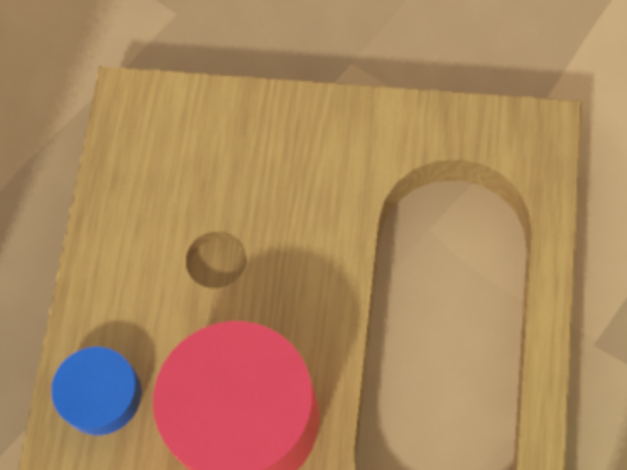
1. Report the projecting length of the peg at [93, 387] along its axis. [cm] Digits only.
0.8
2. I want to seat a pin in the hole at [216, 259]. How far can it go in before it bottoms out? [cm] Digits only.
0.5
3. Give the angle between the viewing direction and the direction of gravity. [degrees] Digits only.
23
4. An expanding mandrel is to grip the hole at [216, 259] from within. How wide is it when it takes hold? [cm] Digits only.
1.6
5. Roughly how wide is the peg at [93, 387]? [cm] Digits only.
2.0
